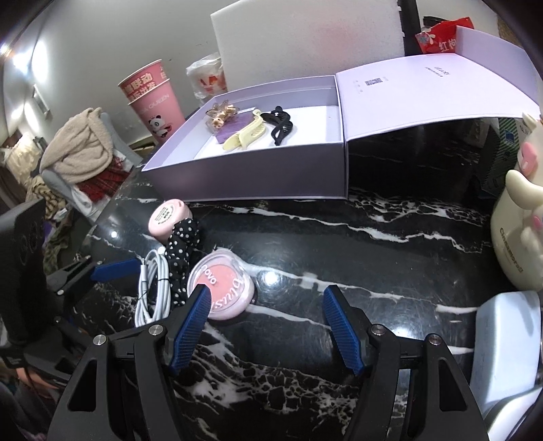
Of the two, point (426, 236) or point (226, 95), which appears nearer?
point (426, 236)

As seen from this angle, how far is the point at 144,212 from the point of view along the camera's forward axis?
25.9cm

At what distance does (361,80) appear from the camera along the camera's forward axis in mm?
177

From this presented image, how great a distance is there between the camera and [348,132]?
5.17 inches

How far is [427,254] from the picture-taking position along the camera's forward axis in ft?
0.404

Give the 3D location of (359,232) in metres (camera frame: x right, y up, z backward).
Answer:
(0.072, -0.001, -0.152)

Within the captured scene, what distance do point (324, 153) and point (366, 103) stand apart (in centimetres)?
6.9

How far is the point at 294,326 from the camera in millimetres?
126

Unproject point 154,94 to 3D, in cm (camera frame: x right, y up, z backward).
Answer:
(-18.0, 21.9, -24.3)

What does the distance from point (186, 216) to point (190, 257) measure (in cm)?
4.5

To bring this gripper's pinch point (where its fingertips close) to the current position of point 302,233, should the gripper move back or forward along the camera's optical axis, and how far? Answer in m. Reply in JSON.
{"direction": "forward", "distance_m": 0.038}

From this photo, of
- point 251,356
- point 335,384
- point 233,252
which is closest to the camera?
point 335,384

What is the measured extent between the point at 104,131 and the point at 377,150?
1036 mm

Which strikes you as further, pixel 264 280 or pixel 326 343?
pixel 264 280

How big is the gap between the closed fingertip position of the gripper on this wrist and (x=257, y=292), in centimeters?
2.2

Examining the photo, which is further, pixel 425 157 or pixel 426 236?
pixel 425 157

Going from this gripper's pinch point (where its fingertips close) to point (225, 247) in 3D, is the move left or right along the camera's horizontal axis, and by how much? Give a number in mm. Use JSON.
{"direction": "left", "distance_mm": 38}

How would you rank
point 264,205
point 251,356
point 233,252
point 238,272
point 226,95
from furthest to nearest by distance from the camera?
point 226,95
point 264,205
point 233,252
point 238,272
point 251,356

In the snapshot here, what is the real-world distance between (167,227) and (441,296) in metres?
0.240

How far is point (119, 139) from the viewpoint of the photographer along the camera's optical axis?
741mm

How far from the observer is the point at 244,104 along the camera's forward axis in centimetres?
32.2

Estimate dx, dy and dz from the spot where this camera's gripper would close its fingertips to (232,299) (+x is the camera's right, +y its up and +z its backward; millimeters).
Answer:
(-25, -10, -9)

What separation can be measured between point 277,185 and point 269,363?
0.468 ft

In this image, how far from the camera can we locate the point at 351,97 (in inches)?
6.41

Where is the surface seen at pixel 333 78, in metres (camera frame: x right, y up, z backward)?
(0.101, 0.237, -0.248)

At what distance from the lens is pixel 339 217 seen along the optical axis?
16.6 cm

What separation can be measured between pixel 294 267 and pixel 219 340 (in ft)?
0.255
